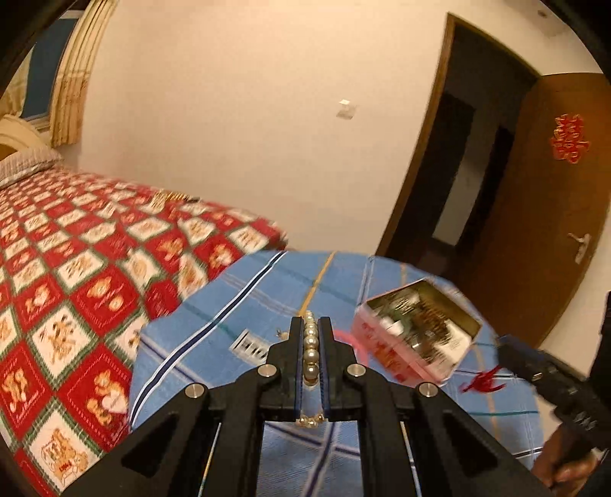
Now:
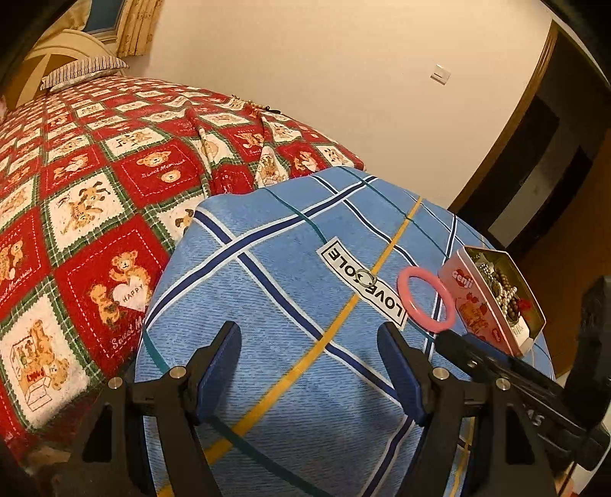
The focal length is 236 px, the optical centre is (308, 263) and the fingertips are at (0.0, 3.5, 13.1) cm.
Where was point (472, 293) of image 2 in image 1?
[380, 341]
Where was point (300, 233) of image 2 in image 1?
[215, 338]
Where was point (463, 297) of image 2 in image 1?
[373, 346]
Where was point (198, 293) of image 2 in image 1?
[154, 397]
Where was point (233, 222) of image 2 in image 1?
[166, 342]
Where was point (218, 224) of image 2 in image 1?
[156, 347]
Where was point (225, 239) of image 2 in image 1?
[163, 357]
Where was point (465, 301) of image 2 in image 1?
[376, 349]
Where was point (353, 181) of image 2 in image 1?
[259, 268]
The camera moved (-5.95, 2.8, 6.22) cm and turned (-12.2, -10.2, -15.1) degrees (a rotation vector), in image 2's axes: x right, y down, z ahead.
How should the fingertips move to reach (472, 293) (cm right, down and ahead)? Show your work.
Same point in image 1: (380, 341)
Lens distortion: too large to triangulate
Depth by eye ~ 20.4 cm
Right of the camera ~ 17.5 cm
Down from the camera ~ 3.1 cm
Offset = (right, down, depth) - fingertips = (17.5, 3.1, 20.4) - (0.0, 3.5, 13.1) = (17.5, -0.4, 7.3) cm
Between the fingers? no
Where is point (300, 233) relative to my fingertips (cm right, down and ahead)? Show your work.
Same point in image 1: (215, 338)
Lens distortion: too large to triangulate
Depth by eye ~ 18.7 cm
Right of the camera = (x - centre x) * depth / focal length = (300 - 308) * 18.7 / 236 = -0.6 cm
Down from the camera = (y - centre y) * depth / focal length = (233 - 263) * 18.7 / 236 = -2.4 cm
Offset = (right, down, depth) - fingertips = (-0.6, -2.4, 18.7) - (0.0, 3.5, 13.1) = (-0.6, -5.9, 5.6) cm
Between the fingers? no
